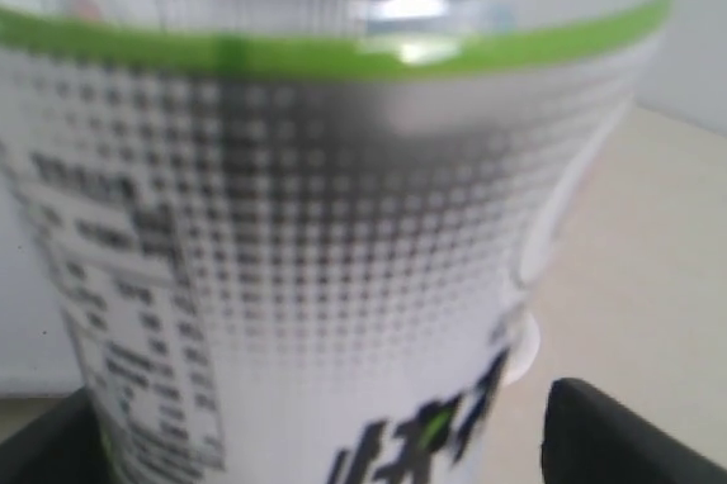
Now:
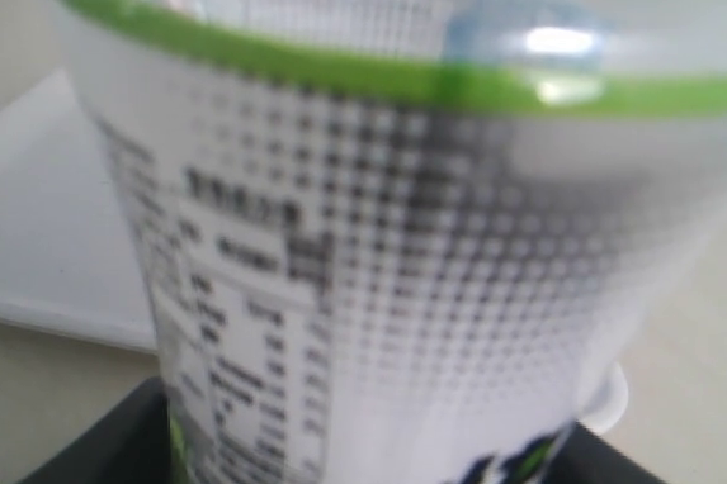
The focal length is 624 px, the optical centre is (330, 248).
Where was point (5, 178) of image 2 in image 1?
out of view
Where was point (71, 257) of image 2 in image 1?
out of view
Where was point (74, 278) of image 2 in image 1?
out of view
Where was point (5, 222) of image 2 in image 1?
out of view
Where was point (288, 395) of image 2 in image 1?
moved
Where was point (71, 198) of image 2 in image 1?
out of view
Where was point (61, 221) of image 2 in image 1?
out of view
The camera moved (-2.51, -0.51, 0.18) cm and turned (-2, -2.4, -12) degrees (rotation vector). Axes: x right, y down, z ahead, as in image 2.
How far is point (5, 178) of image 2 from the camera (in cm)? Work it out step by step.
Same point in image 1: out of view, so can't triangulate
Estimated depth ≈ 26.3 cm
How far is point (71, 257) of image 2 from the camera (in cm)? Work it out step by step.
Same point in image 1: out of view, so can't triangulate
Estimated depth ≈ 23.3 cm
